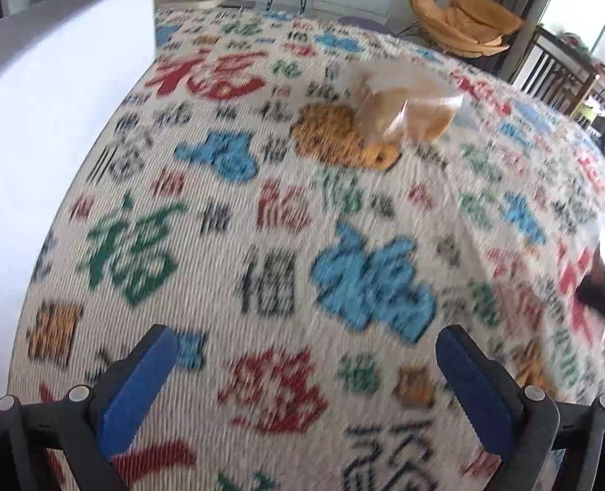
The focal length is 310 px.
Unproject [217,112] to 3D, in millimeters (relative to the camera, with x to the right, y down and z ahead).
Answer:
(-68, -106, 223)

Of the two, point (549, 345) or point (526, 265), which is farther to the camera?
point (526, 265)

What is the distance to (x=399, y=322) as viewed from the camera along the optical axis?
15.7 centimetres

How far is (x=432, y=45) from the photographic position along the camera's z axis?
158.7 centimetres

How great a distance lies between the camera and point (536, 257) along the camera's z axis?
0.672 feet

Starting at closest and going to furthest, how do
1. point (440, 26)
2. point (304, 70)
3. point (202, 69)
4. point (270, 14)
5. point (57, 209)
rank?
point (57, 209) → point (202, 69) → point (304, 70) → point (270, 14) → point (440, 26)

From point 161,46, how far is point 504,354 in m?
0.45

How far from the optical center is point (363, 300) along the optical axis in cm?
16.0

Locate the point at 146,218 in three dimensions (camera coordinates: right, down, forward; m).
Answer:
(-0.091, -0.016, 0.163)

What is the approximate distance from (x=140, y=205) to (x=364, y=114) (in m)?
0.17

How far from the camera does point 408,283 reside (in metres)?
0.17

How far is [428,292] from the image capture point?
0.555 feet

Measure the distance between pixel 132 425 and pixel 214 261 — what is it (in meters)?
0.10

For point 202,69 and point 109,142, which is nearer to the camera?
point 109,142

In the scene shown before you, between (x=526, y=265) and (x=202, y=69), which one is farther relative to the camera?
(x=202, y=69)

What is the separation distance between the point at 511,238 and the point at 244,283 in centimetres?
20.9

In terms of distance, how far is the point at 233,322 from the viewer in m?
0.14

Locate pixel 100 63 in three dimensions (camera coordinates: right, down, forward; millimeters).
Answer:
(-150, -134, 161)

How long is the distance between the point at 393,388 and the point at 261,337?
70 mm

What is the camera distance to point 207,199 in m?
0.18

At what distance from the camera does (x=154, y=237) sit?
0.518 ft

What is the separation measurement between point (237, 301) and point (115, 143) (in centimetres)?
15.6

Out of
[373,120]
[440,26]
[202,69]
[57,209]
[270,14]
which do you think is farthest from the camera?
[440,26]
